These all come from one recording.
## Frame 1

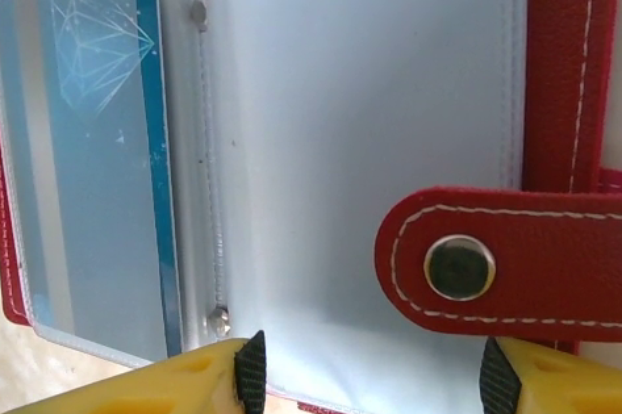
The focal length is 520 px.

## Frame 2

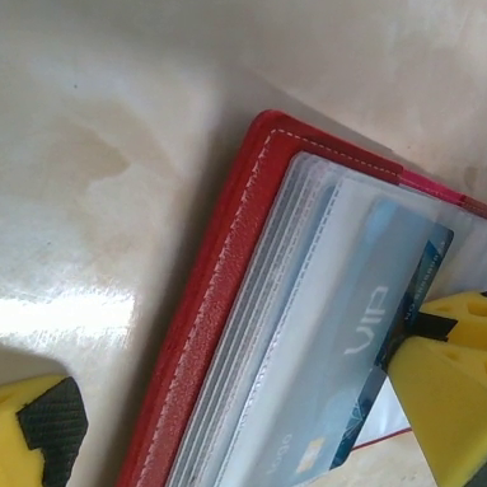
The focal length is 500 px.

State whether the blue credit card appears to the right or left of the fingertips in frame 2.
right
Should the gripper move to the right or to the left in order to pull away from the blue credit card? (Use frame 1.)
right
